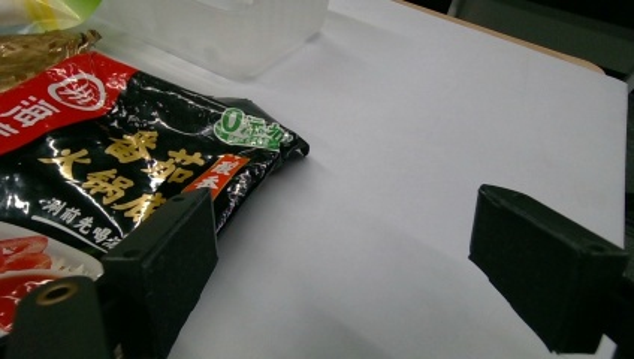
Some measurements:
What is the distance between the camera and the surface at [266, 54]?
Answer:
25.6 cm
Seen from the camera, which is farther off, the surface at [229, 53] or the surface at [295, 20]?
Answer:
the surface at [295, 20]
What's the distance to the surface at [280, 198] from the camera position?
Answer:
17.6 cm
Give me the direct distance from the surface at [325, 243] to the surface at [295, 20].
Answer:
19.2 cm
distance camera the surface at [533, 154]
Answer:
22.5 cm
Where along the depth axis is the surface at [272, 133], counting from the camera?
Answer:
16.3 cm
